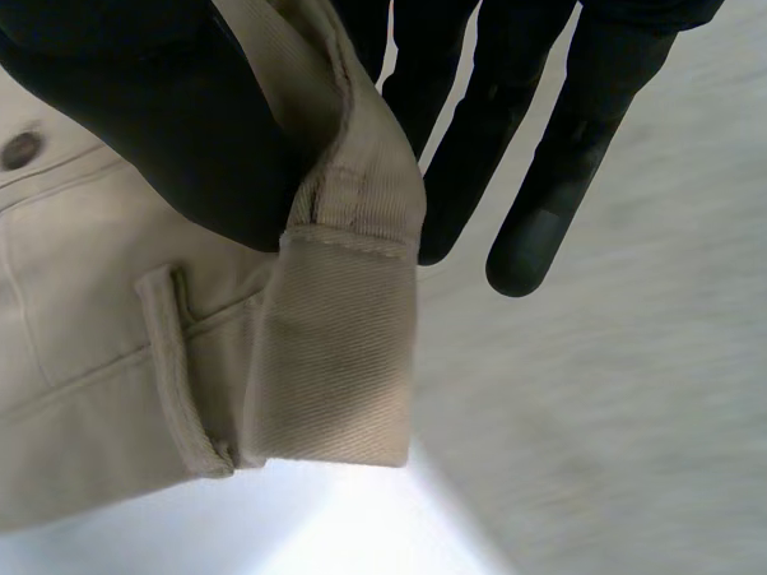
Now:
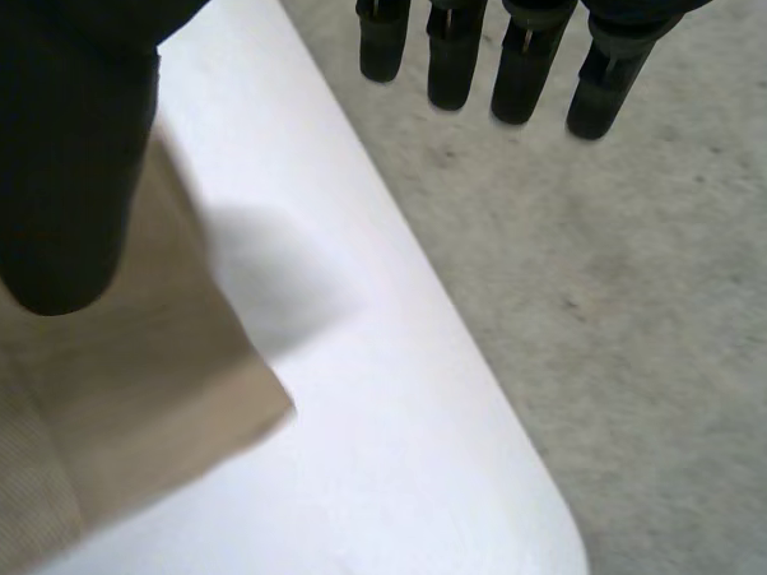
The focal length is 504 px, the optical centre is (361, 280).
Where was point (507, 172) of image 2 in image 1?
[484, 393]
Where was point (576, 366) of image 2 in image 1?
[578, 555]
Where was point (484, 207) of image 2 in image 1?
[471, 422]
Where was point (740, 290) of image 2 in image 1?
[697, 478]
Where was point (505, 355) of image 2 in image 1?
[515, 549]
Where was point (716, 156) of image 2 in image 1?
[643, 369]
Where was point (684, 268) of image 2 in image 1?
[645, 462]
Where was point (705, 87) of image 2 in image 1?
[619, 318]
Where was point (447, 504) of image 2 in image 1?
out of view
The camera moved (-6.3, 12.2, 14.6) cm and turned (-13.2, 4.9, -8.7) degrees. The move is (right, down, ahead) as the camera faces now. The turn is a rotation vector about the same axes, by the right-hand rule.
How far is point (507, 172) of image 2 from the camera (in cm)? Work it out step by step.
Same point in image 1: (484, 393)
Lens distortion: small
With the camera's turn undone = (484, 393) rotated by (13.2, -4.9, 8.7) degrees = (427, 288)
Disparity in y = 288 - 172 = 116 px
Pixels from centre = 288 - 280 = 8 px
Depth = (focal length × move down - pixels from centre × move ahead) / disparity = (504 × 12.2 - 8 × 14.6) / 116 = (6148.8 - 116.8) / 116 = 6032 / 116 = 52.0 cm
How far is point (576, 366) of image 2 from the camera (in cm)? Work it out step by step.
Same point in image 1: (578, 555)
Lens distortion: small
With the camera's turn undone = (578, 555) rotated by (13.2, -4.9, 8.7) degrees = (481, 436)
Disparity in x = 481 - 576 = -95 px
Pixels from centre = 481 - 361 = 120 px
Depth = (focal length × move right - pixels from centre × move ahead) / disparity = (504 × (-6.3) - 120 × 14.6) / (-95) = (-3175.2 - 1752) / (-95) = -4927.2 / (-95) = 51.9 cm
